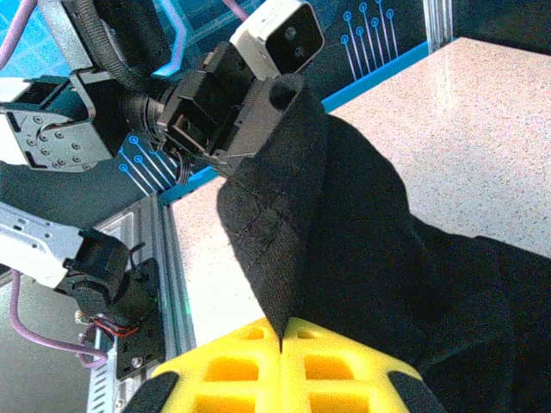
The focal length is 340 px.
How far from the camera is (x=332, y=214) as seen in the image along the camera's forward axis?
0.14 m

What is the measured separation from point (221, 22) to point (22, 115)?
1.523 ft

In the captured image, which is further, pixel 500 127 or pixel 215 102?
pixel 500 127

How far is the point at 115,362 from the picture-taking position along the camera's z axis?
46.1 centimetres

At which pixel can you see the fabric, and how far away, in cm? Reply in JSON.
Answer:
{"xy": [284, 224], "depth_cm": 9.9}

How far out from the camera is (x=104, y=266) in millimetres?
421

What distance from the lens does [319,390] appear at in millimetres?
59

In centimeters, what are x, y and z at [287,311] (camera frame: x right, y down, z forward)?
(0.3, 2.6, 8.6)

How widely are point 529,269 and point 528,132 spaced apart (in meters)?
0.24

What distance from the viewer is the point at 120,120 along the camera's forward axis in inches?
10.46

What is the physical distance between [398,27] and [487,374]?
0.72m

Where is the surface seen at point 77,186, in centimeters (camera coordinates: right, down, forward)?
(-41.1, -4.9, 69.1)

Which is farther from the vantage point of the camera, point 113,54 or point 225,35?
point 225,35

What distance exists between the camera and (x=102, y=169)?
68.8 cm

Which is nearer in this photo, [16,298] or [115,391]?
[16,298]

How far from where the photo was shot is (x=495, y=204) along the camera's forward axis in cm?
40.7

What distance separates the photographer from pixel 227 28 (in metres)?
0.62

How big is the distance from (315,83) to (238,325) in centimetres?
54.0
